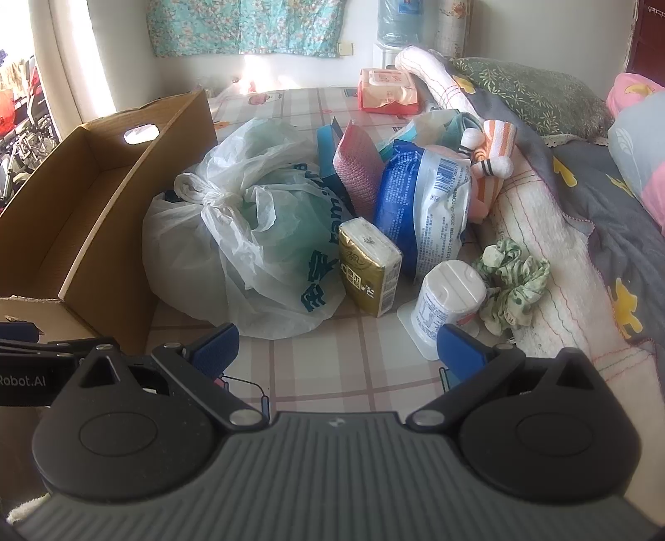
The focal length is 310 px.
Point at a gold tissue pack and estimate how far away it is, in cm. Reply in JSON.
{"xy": [370, 271], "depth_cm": 23.5}
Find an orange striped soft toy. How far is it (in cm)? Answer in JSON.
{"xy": [495, 154], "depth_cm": 31.4}
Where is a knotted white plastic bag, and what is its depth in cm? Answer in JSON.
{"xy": [249, 241], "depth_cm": 22.1}
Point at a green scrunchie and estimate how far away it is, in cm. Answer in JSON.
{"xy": [515, 279], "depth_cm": 24.3}
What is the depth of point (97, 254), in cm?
19.8
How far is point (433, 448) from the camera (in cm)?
4.7
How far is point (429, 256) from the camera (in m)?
0.270
